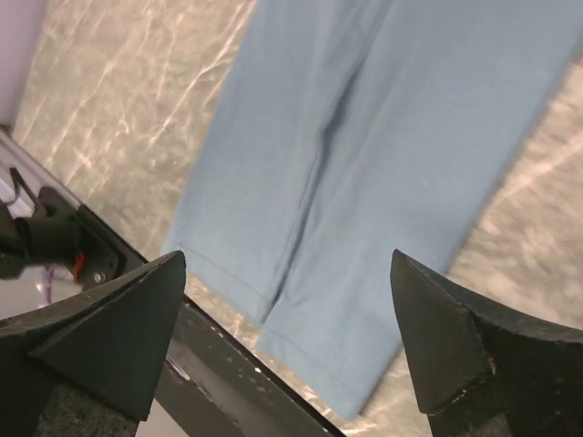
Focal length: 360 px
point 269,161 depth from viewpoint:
0.336 metres
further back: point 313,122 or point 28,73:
point 28,73
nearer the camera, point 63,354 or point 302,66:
point 63,354
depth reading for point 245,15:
0.352 metres
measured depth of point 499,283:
0.246 metres
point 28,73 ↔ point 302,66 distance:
0.482 metres
